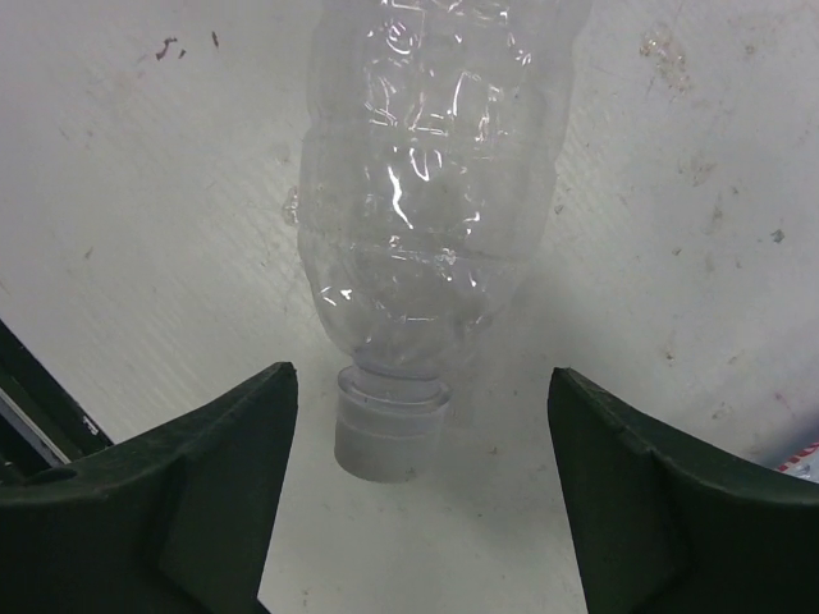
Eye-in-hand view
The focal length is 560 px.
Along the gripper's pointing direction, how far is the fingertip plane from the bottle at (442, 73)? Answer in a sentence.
The gripper's remaining advance to be level with the bottle at (442, 73) is 7.6 cm.
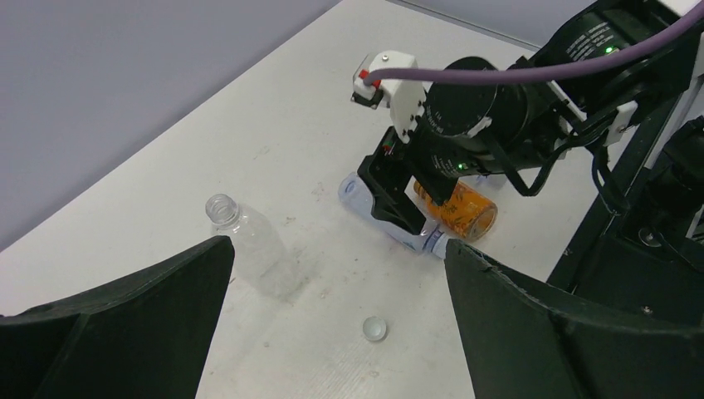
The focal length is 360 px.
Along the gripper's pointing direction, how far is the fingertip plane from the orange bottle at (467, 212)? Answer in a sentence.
The gripper's remaining advance to be level with the orange bottle at (467, 212) is 21.0 cm.
